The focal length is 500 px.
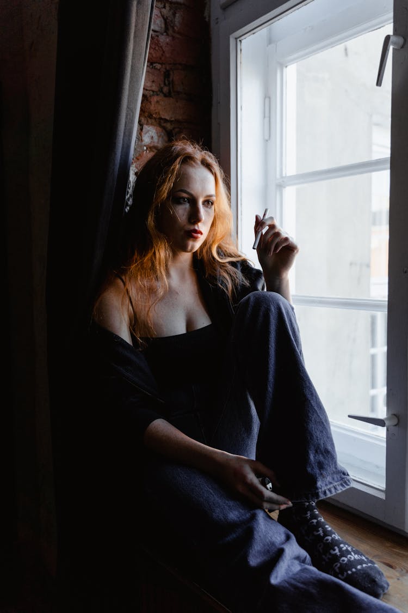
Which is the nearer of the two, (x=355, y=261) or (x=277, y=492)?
(x=277, y=492)

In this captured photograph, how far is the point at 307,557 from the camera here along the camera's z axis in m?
0.99

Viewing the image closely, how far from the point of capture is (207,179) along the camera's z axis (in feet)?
4.62

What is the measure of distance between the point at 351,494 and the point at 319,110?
156 centimetres

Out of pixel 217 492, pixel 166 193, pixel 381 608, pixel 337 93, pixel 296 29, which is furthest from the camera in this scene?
pixel 337 93

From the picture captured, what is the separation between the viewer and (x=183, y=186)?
1370 millimetres

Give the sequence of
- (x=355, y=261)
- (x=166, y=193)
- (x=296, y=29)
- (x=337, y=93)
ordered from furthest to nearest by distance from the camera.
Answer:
(x=355, y=261), (x=337, y=93), (x=296, y=29), (x=166, y=193)

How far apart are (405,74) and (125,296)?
880 mm

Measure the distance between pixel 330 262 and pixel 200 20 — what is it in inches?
45.2

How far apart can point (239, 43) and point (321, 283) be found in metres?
1.03

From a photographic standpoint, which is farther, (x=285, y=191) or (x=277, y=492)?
(x=285, y=191)

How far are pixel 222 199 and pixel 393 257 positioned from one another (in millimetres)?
541

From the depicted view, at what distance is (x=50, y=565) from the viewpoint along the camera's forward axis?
1.80 metres

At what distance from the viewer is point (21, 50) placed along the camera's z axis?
1.75 metres

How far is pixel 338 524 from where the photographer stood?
1343 millimetres

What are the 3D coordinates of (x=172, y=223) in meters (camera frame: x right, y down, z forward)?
(-0.09, -0.23, 1.39)

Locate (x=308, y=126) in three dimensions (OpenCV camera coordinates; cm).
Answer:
(40, -69, 192)

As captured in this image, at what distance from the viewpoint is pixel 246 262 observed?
1594 mm

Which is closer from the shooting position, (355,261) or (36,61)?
(36,61)

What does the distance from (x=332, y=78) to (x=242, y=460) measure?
1.77 meters

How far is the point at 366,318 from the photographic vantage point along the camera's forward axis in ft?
9.96

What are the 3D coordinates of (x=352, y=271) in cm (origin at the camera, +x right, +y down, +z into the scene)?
(75, -18, 253)

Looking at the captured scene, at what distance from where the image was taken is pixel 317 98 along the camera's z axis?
211 centimetres
